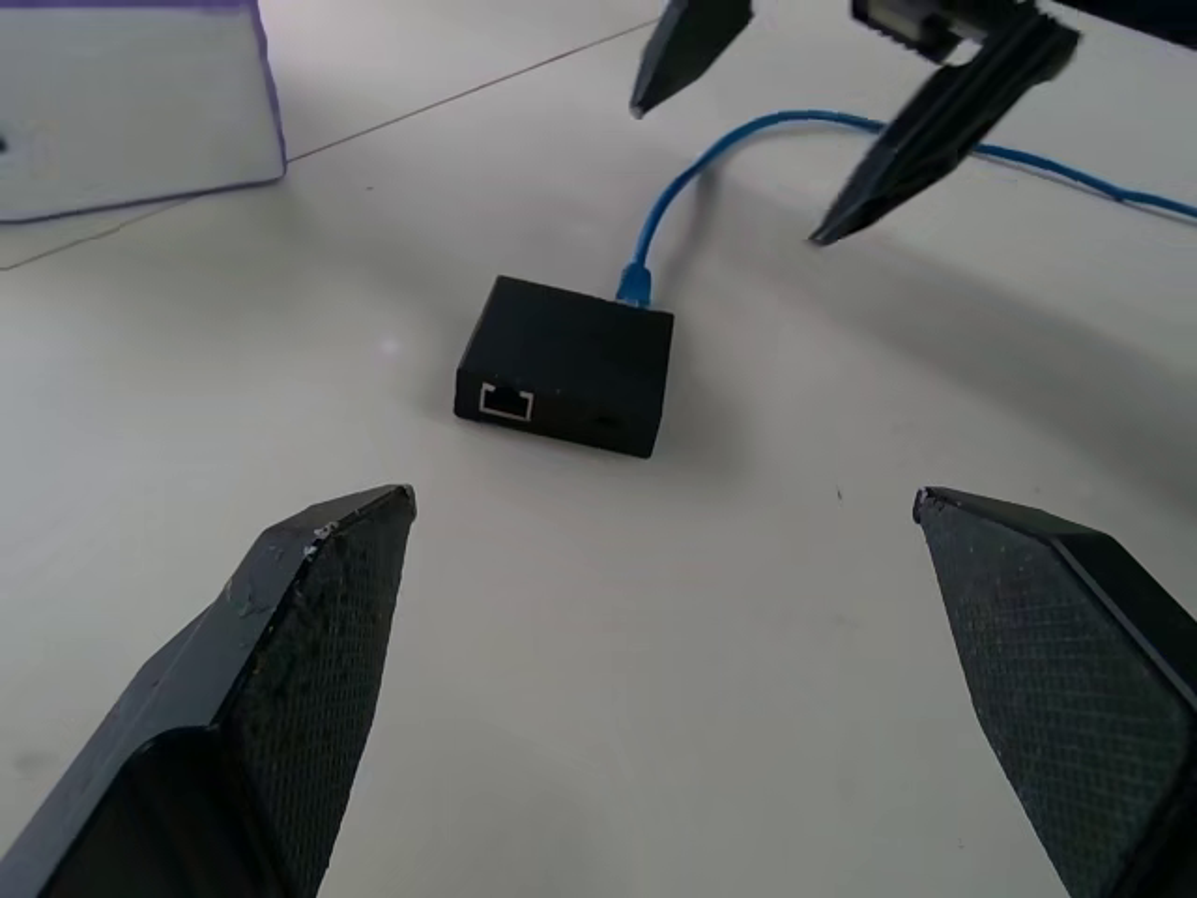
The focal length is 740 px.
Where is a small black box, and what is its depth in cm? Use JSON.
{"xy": [558, 363], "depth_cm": 21.1}
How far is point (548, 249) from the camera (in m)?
0.269
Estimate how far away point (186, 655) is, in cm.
6.2
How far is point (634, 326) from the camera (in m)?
0.227
